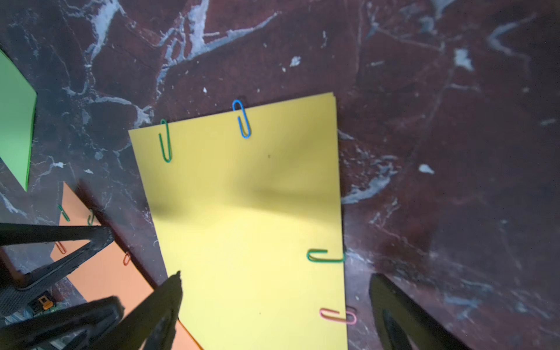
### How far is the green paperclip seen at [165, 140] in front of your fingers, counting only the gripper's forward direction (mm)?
71 mm

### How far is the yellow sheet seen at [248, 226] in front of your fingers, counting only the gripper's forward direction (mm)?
38 mm

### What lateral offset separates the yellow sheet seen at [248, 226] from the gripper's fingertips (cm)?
left: 1.8 cm

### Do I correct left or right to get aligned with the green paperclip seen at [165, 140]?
left

